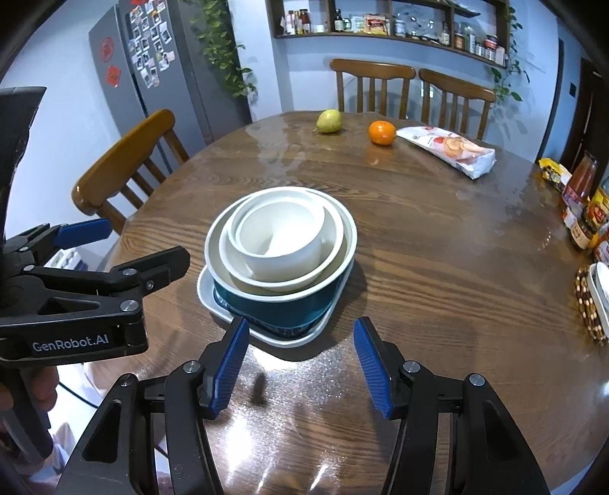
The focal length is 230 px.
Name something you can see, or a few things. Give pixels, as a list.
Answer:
- nested bowls (281, 243)

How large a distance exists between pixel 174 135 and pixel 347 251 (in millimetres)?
676

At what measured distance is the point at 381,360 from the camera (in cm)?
8.5

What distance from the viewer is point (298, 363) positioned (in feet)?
0.67

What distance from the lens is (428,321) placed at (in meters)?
0.21

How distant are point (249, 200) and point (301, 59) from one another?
4.731ft

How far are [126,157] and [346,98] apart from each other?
47.89 inches

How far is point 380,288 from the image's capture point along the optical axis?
0.795 ft

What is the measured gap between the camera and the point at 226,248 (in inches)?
7.98

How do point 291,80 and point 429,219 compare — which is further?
point 291,80

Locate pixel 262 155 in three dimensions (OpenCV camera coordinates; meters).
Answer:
(-0.083, -0.222, 0.454)

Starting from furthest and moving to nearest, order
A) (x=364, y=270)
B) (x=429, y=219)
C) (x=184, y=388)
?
1. (x=429, y=219)
2. (x=364, y=270)
3. (x=184, y=388)

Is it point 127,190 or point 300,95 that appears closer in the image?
point 127,190

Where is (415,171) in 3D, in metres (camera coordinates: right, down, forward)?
(0.208, -0.164, 0.375)

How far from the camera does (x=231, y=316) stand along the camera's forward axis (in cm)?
21.6

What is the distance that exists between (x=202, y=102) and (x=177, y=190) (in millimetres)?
921

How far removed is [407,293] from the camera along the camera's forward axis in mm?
236

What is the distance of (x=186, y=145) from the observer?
3.689 ft
